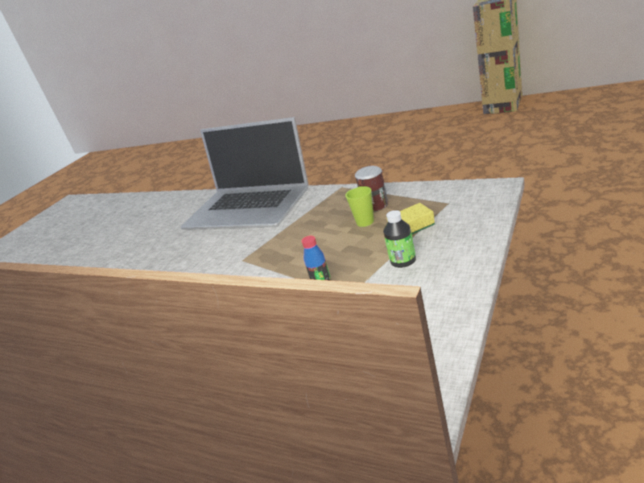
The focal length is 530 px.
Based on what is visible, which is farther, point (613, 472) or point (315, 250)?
point (613, 472)

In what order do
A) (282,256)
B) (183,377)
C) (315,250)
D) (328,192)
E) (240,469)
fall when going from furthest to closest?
1. (328,192)
2. (282,256)
3. (315,250)
4. (240,469)
5. (183,377)

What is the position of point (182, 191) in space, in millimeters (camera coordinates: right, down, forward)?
(-523, -186, 1974)

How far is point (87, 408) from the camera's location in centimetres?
112.4

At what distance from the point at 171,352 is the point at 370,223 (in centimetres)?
70.7

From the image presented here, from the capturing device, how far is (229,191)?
1832mm

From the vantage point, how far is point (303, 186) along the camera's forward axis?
1705mm

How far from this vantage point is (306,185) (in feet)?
5.60

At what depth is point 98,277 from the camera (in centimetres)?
81.3

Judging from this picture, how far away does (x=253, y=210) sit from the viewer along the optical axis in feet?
5.39

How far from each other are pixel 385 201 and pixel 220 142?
64.3 cm

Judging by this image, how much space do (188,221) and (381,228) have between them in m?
0.67

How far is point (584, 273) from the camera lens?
7.051 ft

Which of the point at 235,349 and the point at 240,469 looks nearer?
the point at 235,349

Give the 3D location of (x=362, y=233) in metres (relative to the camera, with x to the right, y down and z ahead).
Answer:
(0.107, -0.022, 1.381)

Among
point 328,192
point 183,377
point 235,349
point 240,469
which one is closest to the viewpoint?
point 235,349

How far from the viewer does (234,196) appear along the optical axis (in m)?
1.77

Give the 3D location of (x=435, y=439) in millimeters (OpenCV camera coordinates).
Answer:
(151, 263, 699)

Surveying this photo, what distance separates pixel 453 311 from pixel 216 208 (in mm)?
948

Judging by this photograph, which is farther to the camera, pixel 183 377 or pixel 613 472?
pixel 613 472

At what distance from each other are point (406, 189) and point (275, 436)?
87.7cm

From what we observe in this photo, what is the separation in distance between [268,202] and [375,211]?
382mm

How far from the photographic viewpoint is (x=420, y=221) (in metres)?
1.30
